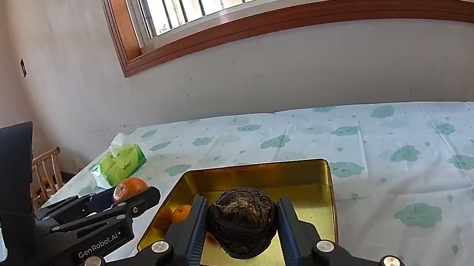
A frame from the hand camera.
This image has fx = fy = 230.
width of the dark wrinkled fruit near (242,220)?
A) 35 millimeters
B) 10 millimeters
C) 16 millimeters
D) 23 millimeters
A) 35 millimeters
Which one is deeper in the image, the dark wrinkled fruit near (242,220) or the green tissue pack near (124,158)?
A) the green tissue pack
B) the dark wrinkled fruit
A) the green tissue pack
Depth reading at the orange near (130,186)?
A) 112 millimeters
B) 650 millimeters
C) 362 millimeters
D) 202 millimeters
D) 202 millimeters
